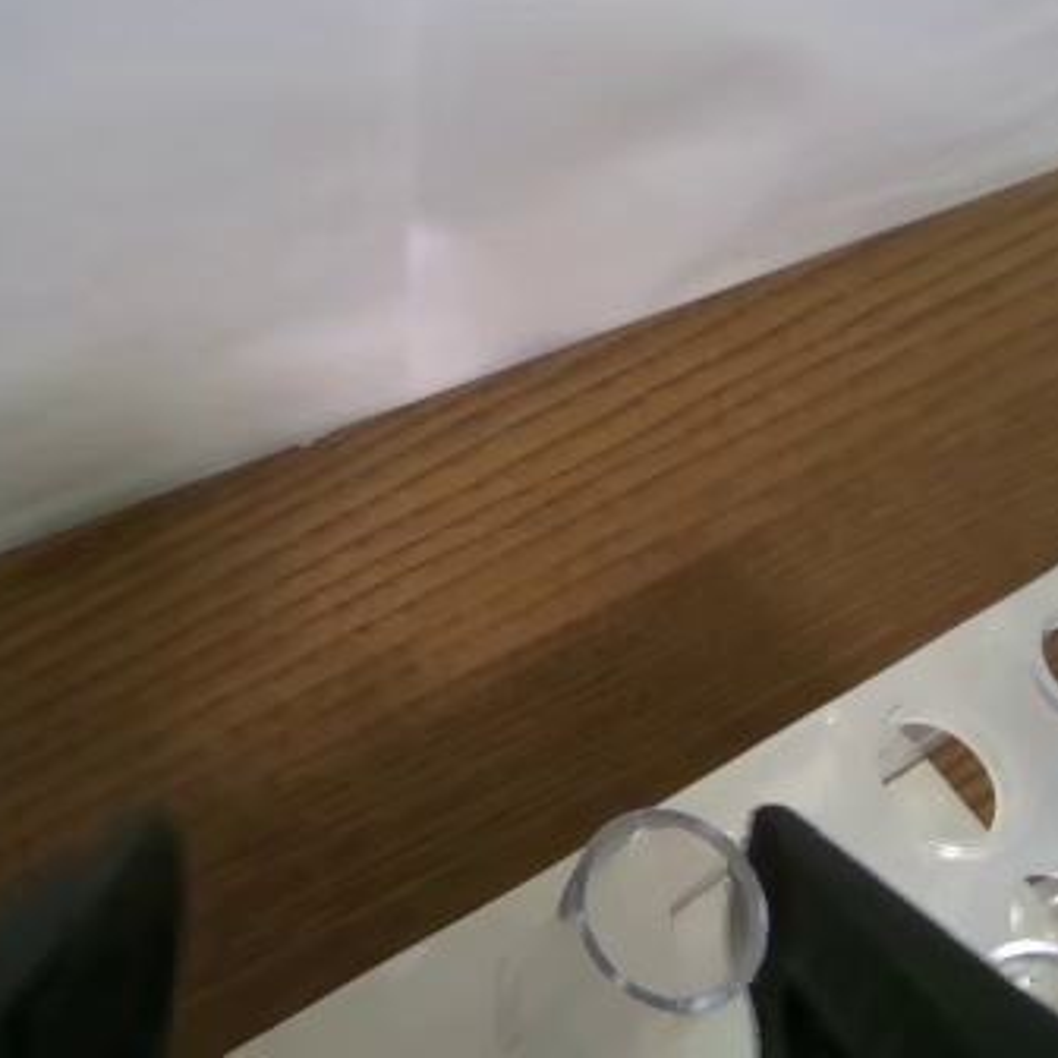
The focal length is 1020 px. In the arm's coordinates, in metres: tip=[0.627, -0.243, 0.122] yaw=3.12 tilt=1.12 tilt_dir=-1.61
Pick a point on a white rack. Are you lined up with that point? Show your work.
White rack: at (1043, 760)
Going straight down, the gripper lands: below the picture
Error right in the picture ≈ 0.073 m
Error up in the picture ≈ 0.026 m
Picture right, in the arm's axes = (cos(yaw), sin(yaw)) = (cos(3.12), sin(3.12)) = (-1.000, 0.022)
Picture up, in the arm's axes = (-sin(yaw), cos(yaw)) = (-0.022, -1.000)
Move = error right × picture right + error up × picture up = 0.073 × (-1.000, 0.022) + 0.026 × (-0.022, -1.000) = (-0.074, -0.024) m
New position = tip + move = (0.627, -0.243) + (-0.074, -0.024) = (0.553, -0.267) m
Length of the move = √((-0.074)² + (-0.024)²) = 0.078 m
Lined up (within 0.02 m)? 0.078 ≥ 0.02, so no
